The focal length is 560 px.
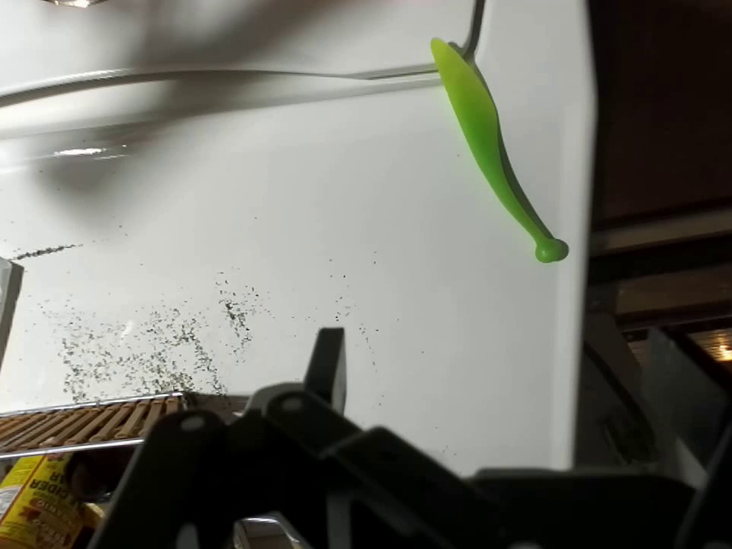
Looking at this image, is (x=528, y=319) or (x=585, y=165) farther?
(x=528, y=319)

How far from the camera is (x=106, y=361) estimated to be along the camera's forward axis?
48.2 cm

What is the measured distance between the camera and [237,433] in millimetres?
113

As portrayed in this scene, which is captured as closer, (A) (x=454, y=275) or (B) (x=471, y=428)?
(A) (x=454, y=275)

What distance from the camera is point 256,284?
17.35 inches

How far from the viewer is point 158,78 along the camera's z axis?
1.252 feet

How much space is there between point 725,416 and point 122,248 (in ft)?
1.351

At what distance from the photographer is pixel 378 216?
0.410 meters

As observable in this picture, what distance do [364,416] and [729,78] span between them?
42.64 inches

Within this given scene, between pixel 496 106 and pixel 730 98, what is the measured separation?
3.374ft

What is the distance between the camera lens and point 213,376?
0.484m

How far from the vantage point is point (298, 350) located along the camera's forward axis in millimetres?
468

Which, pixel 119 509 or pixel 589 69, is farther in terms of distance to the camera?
pixel 589 69

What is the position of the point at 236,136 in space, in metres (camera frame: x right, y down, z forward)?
(-0.089, -0.095, 0.391)

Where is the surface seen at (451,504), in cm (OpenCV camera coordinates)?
(1.2, 3.3, 7.9)

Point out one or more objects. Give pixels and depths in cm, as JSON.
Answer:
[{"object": "wicker basket", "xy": [55, 432], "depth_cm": 45.8}]

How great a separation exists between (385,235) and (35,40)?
26.3 centimetres

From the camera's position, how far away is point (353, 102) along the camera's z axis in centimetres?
37.6
